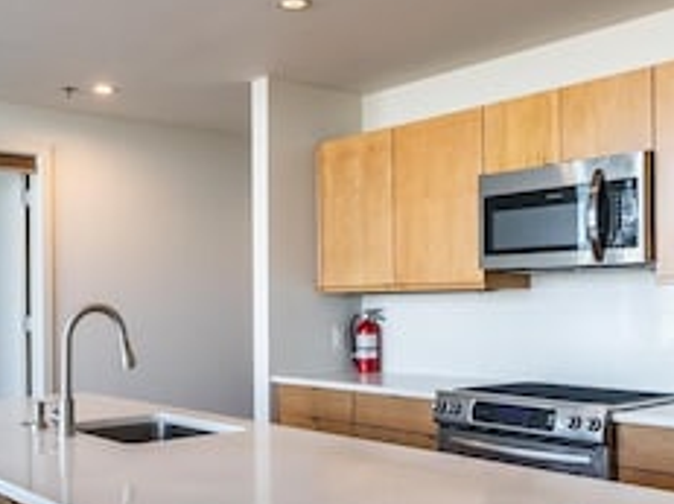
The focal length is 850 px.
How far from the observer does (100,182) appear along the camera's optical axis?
4.95 meters

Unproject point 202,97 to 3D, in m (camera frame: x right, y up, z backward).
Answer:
(-0.72, 0.81, -4.58)

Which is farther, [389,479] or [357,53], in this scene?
[357,53]

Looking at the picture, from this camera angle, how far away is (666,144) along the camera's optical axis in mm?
3080

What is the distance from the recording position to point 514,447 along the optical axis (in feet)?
9.81

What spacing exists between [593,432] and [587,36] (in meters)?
1.75

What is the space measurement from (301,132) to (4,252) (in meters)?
2.22

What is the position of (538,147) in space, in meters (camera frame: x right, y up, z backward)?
(0.80, 0.41, -3.48)

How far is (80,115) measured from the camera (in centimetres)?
487

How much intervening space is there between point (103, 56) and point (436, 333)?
6.70 feet

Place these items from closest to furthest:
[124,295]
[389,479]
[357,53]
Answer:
[389,479] < [357,53] < [124,295]

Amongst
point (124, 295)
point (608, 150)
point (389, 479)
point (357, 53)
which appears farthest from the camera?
point (124, 295)

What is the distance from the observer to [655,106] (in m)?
3.12

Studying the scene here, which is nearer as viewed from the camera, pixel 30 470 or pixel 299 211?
pixel 30 470

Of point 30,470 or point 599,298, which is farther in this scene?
point 599,298

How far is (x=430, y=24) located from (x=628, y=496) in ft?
7.58

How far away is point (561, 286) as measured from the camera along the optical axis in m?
3.73

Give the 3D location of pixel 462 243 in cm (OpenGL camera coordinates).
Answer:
(54, 3, -375)

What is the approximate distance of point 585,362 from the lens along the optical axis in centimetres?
361

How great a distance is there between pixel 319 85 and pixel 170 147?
1.28 m

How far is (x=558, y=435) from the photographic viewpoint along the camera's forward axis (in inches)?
113

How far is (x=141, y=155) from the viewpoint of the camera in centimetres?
515

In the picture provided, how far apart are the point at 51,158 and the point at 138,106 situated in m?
0.57
